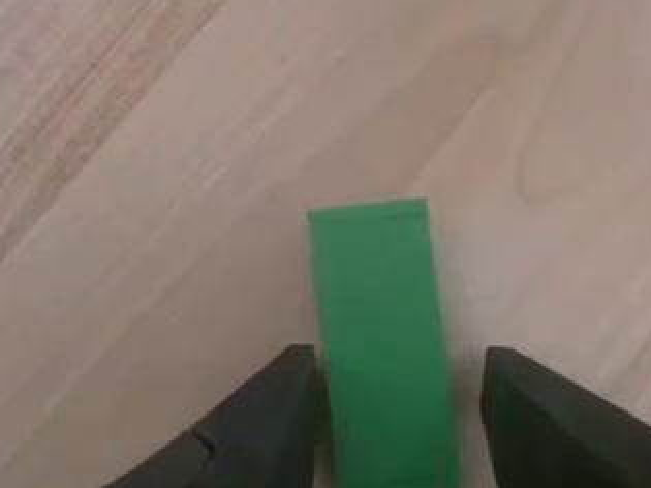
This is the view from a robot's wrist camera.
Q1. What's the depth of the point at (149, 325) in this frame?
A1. Its depth is about 92 mm.

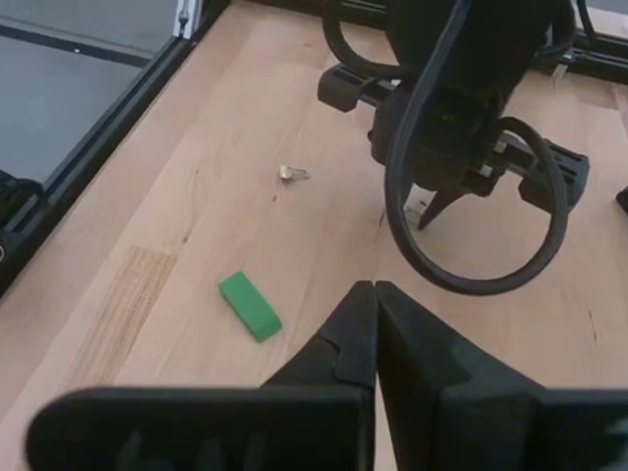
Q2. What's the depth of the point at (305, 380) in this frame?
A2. Its depth is about 59 mm.

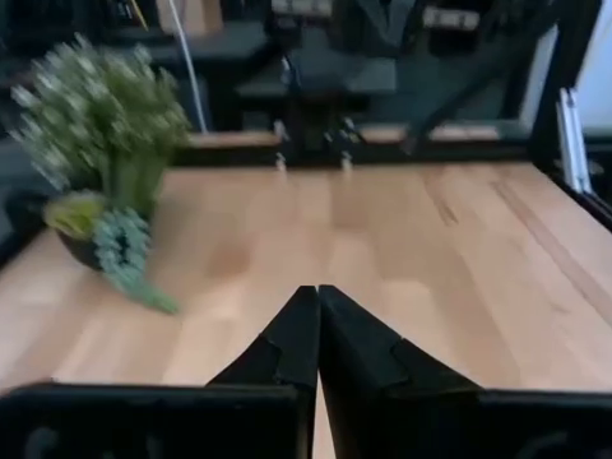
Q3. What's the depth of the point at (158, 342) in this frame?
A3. Its depth is about 362 mm.

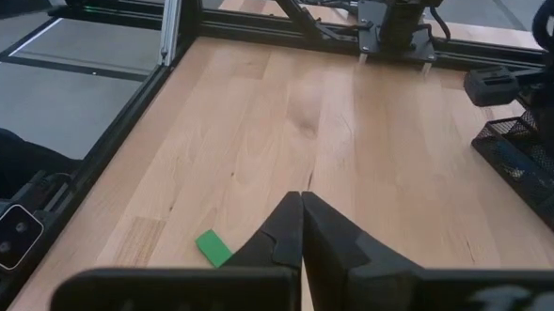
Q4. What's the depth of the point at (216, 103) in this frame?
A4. Its depth is about 429 mm.

